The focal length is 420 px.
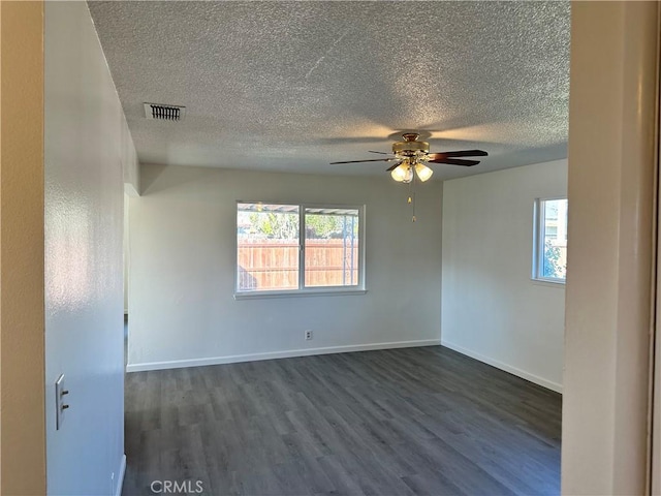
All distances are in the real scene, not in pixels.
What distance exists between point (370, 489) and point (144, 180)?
3932mm

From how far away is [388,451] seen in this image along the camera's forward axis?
306cm

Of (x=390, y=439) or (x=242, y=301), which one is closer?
(x=390, y=439)

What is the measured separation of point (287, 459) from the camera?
295cm

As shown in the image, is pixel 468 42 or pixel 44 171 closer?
pixel 44 171

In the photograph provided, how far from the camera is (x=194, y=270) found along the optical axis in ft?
16.5

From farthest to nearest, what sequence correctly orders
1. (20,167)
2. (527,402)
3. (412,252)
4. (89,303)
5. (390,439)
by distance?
(412,252)
(527,402)
(390,439)
(89,303)
(20,167)

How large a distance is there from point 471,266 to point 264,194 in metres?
2.86

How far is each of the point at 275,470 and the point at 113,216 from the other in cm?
193

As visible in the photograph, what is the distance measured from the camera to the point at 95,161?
1591mm

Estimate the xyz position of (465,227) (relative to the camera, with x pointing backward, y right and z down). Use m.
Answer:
(-5.68, 1.83, -0.27)

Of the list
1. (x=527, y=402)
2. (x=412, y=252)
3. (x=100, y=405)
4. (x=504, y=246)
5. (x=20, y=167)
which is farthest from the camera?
(x=412, y=252)

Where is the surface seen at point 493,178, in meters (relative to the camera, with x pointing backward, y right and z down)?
(-5.12, 1.99, -0.85)

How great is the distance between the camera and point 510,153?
4.01 metres

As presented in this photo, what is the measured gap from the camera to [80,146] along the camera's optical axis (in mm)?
1298

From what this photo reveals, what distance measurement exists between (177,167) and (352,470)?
376cm

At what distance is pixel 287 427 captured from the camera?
3.43 meters

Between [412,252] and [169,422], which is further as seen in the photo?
[412,252]

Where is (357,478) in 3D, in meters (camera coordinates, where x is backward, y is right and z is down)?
(-2.71, 0.18, 1.49)

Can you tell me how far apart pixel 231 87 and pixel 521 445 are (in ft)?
10.5

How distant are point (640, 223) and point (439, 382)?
4.31 metres

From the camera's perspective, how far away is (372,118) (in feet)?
9.19

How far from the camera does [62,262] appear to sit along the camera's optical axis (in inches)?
42.2
